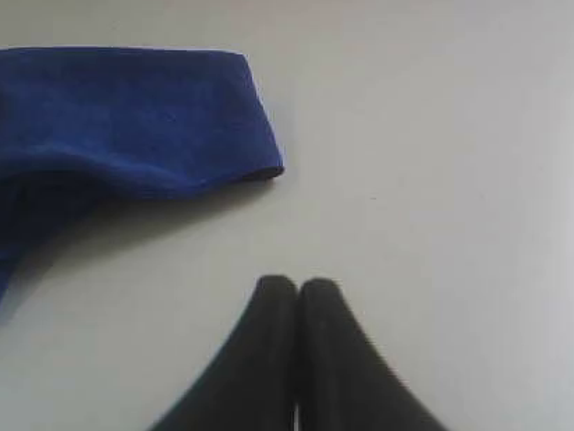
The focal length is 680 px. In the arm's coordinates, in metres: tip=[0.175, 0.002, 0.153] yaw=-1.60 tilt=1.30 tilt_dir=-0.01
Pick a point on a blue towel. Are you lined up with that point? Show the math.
Blue towel: pixel (9, 149)
Spot straight below the gripper: below the image
Gap right in the image ≈ -0.144 m
Gap up in the image ≈ 0.197 m
Image right, in the arm's axes = (cos(yaw), sin(yaw)) = (cos(-1.60), sin(-1.60)) = (-0.029, -1.000)
Image up, in the arm's axes = (-sin(yaw), cos(yaw)) = (1.000, -0.029)
Move = gap right × image right + gap up × image up = -0.144 × (-0.029, -1.000) + 0.197 × (1.000, -0.029) = (0.201, 0.138) m
Target = tip + move = (0.175, 0.002) + (0.201, 0.138) = (0.376, 0.140) m
Length of the move = √(0.201² + 0.138²) = 0.244 m
Lined up (within 0.02 m)? 0.244 ≥ 0.02, so no
